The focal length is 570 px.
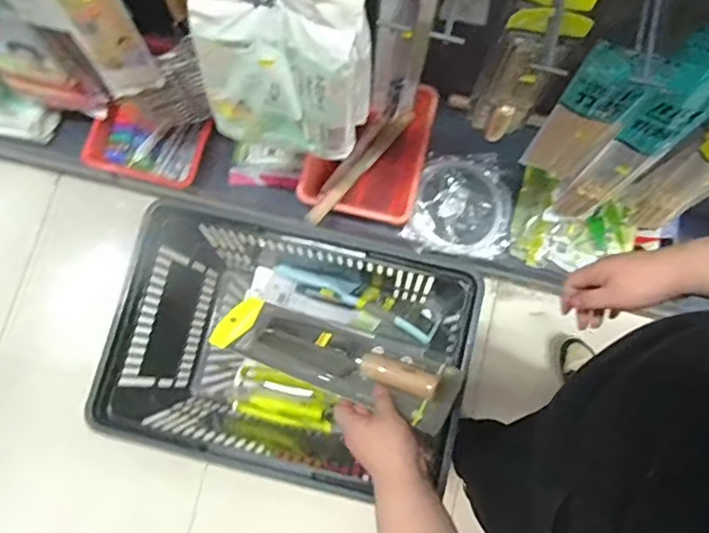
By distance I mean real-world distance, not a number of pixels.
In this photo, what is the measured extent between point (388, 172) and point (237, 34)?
2.180 feet

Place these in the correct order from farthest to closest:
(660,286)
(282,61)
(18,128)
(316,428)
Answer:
(18,128)
(316,428)
(282,61)
(660,286)

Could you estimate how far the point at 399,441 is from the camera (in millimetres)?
588

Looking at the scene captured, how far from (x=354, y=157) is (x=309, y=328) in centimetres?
66.5

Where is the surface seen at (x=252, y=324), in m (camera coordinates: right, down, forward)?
(-0.138, 0.078, 0.776)

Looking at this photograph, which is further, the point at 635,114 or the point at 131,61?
the point at 131,61

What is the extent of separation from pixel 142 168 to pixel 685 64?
1095mm

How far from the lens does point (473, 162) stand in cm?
132.4

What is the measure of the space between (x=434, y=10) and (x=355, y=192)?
0.617 meters

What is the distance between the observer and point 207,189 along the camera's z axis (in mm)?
1342

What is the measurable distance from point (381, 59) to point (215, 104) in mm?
271

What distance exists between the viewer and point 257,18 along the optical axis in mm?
712

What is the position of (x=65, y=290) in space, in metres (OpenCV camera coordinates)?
(-0.832, 0.070, 1.645)

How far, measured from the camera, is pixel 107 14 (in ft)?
2.739

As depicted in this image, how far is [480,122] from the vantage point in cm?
93.6

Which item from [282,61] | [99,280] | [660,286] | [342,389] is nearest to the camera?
[660,286]

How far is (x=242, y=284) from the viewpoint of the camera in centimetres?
99.6

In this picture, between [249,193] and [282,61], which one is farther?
[249,193]

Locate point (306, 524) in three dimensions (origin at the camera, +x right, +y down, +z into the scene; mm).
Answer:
(-125, 670, 1484)

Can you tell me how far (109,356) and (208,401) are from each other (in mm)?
240

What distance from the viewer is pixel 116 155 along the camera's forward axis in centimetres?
129.5

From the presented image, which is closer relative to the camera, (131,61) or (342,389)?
(342,389)

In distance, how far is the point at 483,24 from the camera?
3.390 feet
